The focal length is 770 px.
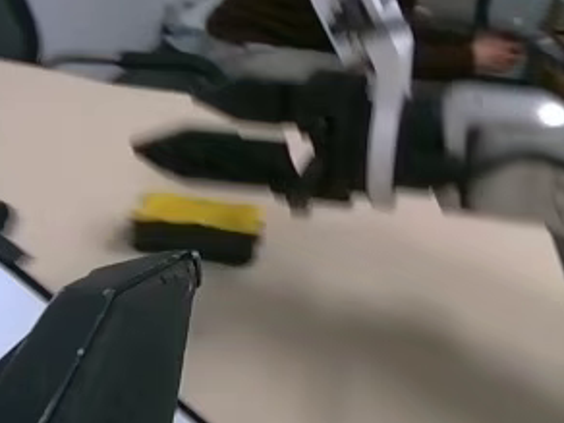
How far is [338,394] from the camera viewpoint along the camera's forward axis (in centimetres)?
34.0

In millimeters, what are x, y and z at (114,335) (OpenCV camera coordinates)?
(-16, 12, 76)

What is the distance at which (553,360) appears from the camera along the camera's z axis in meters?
0.37

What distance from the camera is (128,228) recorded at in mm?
438

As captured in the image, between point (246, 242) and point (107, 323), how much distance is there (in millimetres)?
344

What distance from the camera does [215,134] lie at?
1.226 feet

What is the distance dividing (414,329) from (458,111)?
118 mm

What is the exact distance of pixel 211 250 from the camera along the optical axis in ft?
1.38

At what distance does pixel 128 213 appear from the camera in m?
0.45

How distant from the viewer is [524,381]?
0.35 metres

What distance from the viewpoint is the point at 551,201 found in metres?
0.33

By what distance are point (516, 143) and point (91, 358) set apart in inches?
11.09

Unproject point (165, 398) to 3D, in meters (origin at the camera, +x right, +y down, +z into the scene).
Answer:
(-0.013, 0.022, 0.092)

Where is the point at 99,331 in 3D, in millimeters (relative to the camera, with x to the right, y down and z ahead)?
(-17, 11, 74)

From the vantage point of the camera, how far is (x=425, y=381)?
0.35 metres
